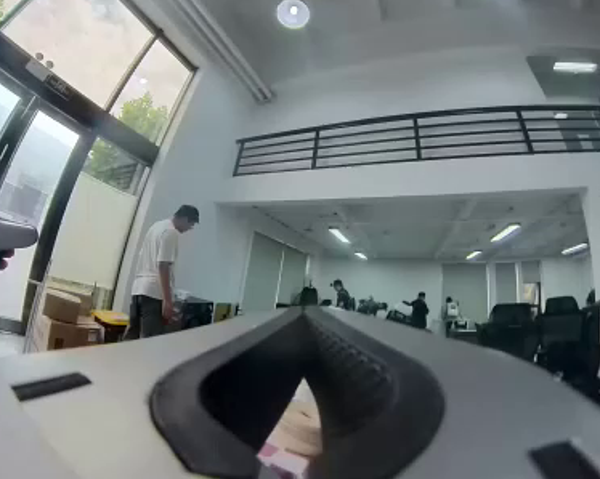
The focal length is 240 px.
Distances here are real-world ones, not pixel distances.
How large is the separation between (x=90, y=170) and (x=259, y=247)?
3664mm

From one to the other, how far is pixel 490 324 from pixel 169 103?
191.71 inches

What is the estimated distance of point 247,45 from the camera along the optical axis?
407.3 cm

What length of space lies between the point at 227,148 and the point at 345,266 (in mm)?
4850

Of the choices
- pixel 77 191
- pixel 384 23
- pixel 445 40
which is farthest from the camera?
pixel 384 23

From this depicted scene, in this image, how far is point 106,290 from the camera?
2708 mm

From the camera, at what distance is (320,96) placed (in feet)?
12.742

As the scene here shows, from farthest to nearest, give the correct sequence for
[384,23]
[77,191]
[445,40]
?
[384,23] → [445,40] → [77,191]

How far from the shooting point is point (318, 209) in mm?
4431

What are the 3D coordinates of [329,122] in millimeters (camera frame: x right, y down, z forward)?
(504, -1949, 3697)

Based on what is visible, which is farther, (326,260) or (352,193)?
(326,260)

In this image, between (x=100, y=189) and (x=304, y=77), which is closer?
(x=100, y=189)

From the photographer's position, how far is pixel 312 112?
3.882m

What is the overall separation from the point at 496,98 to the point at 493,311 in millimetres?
3143

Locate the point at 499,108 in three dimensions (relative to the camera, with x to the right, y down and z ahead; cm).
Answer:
(279.5, -168.5, 241.8)

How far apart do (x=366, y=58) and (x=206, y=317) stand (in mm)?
4825

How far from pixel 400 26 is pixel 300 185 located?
3.781 metres

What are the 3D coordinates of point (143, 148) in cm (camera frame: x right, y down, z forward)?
(-224.4, -121.5, 290.7)

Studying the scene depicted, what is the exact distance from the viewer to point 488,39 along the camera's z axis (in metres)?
2.525

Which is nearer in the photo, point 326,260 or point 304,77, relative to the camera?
point 304,77

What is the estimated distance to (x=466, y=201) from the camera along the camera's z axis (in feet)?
9.862

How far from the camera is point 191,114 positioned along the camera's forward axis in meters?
3.278

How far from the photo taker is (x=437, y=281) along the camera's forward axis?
19.821ft
